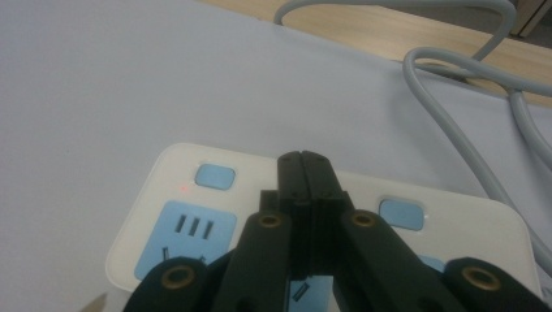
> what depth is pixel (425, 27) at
About 10.2 in from the camera.
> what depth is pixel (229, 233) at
About 4.7 in from the camera.
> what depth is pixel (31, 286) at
About 5.5 in from the camera.
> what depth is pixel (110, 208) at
About 6.2 in from the camera.
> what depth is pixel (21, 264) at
About 5.7 in from the camera.
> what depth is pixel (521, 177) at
About 6.2 in from the camera.
